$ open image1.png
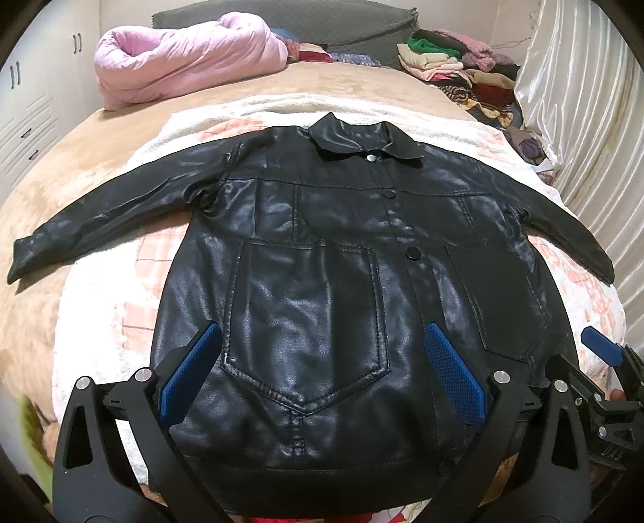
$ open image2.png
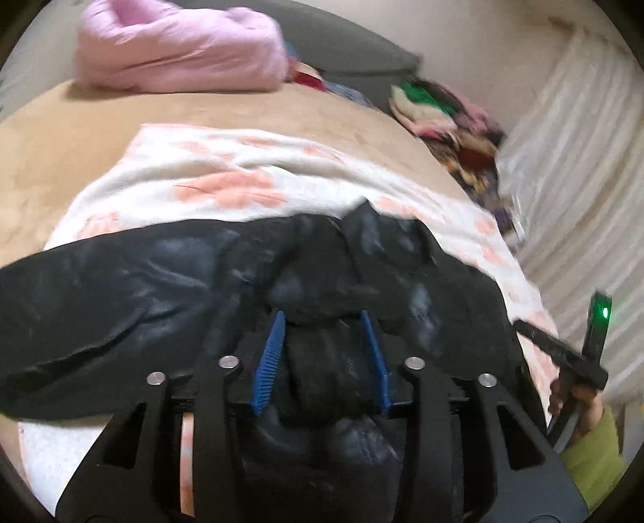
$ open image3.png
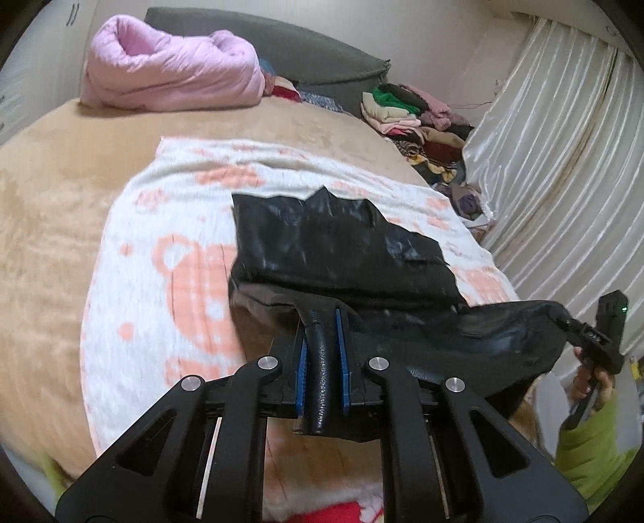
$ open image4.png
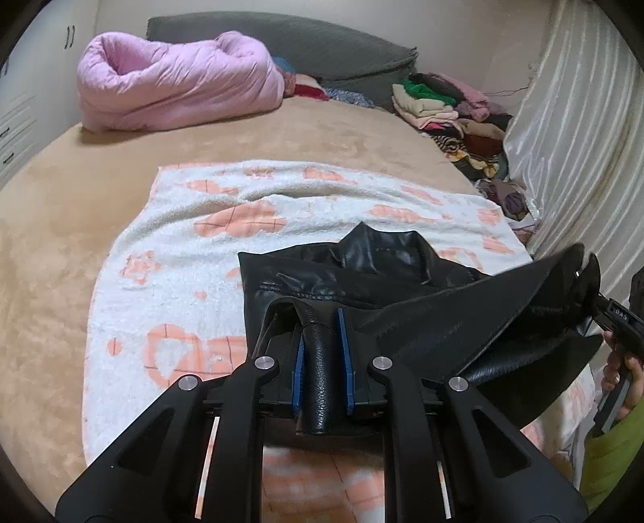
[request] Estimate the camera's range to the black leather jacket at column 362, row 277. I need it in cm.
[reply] The black leather jacket at column 362, row 277 appears at a camera distance of 31.4 cm.
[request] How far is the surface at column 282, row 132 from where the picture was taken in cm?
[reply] Looking through the camera, the surface at column 282, row 132 is about 73.8 cm away.
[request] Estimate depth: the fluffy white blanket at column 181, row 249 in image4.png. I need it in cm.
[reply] In camera coordinates, the fluffy white blanket at column 181, row 249 in image4.png has a depth of 31.3 cm.
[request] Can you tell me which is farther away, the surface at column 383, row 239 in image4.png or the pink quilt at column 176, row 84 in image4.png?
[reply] Of the surface at column 383, row 239 in image4.png and the pink quilt at column 176, row 84 in image4.png, the more distant from the viewpoint is the pink quilt at column 176, row 84 in image4.png.
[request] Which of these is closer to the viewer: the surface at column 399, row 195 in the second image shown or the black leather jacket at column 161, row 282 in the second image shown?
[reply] Of the surface at column 399, row 195 in the second image shown and the black leather jacket at column 161, row 282 in the second image shown, the one in front from the camera's view is the black leather jacket at column 161, row 282 in the second image shown.
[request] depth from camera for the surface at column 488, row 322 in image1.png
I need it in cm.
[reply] The surface at column 488, row 322 in image1.png has a depth from the camera of 20.3 cm.
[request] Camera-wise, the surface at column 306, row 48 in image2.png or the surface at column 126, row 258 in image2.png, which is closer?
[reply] Of the two, the surface at column 306, row 48 in image2.png and the surface at column 126, row 258 in image2.png, the one nearest the camera is the surface at column 126, row 258 in image2.png.
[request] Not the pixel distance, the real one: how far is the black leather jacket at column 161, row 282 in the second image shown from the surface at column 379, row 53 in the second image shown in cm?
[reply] The actual distance between the black leather jacket at column 161, row 282 in the second image shown and the surface at column 379, row 53 in the second image shown is close to 204.7 cm.
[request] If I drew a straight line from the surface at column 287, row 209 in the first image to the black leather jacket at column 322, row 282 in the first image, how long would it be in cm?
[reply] A straight line from the surface at column 287, row 209 in the first image to the black leather jacket at column 322, row 282 in the first image would be 11.0 cm long.
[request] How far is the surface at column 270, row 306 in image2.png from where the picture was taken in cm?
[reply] The distance between the camera and the surface at column 270, row 306 in image2.png comes out to 20.8 cm.
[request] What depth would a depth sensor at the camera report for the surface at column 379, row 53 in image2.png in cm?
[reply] The range from the camera to the surface at column 379, row 53 in image2.png is 137.2 cm.
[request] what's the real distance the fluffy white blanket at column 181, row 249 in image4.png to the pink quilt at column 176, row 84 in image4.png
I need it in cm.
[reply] Straight-line distance, the fluffy white blanket at column 181, row 249 in image4.png to the pink quilt at column 176, row 84 in image4.png: 60.2 cm.
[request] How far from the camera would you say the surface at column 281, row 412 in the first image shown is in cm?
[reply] The surface at column 281, row 412 in the first image shown lies at roughly 14.7 cm from the camera.
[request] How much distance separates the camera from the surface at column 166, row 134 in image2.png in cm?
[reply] The depth at the surface at column 166, row 134 in image2.png is 33.1 cm.
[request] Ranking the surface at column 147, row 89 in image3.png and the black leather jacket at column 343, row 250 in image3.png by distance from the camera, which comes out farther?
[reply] Measured from the camera, the farther of the surface at column 147, row 89 in image3.png and the black leather jacket at column 343, row 250 in image3.png is the surface at column 147, row 89 in image3.png.
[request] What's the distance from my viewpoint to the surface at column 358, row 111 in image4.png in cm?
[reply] The surface at column 358, row 111 in image4.png has a depth from the camera of 131.3 cm.
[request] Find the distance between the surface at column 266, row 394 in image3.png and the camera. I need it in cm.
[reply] The surface at column 266, row 394 in image3.png appears at a camera distance of 6.6 cm.
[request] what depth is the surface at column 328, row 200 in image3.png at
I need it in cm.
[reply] The distance between the camera and the surface at column 328, row 200 in image3.png comes out to 50.0 cm.
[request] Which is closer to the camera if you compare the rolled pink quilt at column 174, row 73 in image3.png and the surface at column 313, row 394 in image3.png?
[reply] Of the rolled pink quilt at column 174, row 73 in image3.png and the surface at column 313, row 394 in image3.png, nearest the camera position is the surface at column 313, row 394 in image3.png.
